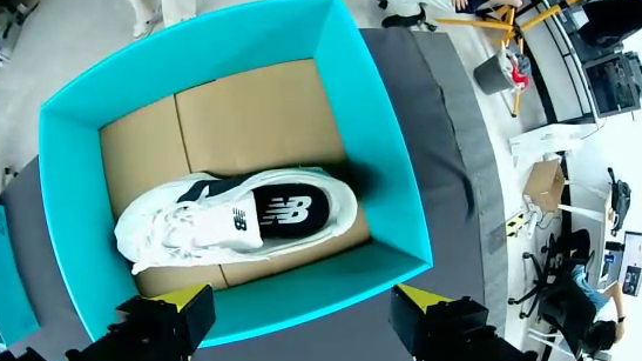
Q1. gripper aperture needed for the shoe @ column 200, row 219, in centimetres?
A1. around 8.3 centimetres

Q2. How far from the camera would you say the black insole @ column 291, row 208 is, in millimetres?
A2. around 278 millimetres

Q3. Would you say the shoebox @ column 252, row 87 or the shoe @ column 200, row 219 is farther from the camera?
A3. the shoebox

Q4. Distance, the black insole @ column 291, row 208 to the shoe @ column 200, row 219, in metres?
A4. around 0.103 metres

